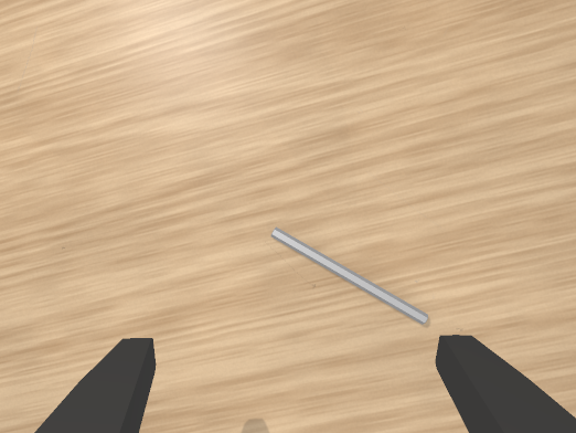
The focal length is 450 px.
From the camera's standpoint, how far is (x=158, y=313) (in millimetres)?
166

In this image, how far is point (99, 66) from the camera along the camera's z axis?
0.563ft

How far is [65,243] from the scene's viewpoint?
6.68 inches

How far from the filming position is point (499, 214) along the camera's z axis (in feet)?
0.522

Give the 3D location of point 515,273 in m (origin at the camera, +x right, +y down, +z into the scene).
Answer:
(0.076, 0.019, 0.158)

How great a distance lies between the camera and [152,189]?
0.168m

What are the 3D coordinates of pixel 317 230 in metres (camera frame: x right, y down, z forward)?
(0.010, 0.005, 0.163)

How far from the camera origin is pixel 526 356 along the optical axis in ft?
0.515

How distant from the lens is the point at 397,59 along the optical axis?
0.163 m

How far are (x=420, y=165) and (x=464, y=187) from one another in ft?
0.053

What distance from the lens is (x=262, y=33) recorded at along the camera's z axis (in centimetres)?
16.7

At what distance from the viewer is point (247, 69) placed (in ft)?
0.549

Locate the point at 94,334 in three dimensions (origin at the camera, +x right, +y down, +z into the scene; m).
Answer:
(-0.074, 0.045, 0.168)
